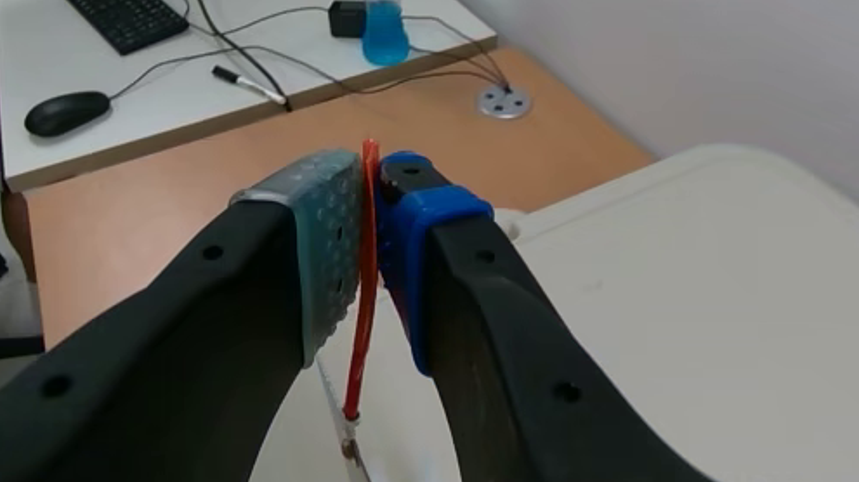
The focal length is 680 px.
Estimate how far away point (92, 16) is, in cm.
106.0
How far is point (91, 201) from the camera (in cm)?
78.5
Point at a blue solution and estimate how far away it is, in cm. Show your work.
Pixel: (384, 35)
Edges: (386, 0), (386, 65)
Size in pixels = 65 - 0 = 65 px
Physical size ≈ 9.1 cm
Depth = focal length · physical size / size in pixels = 680 · 9.1 / 65 = 95.2 cm
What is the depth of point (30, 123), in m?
0.848
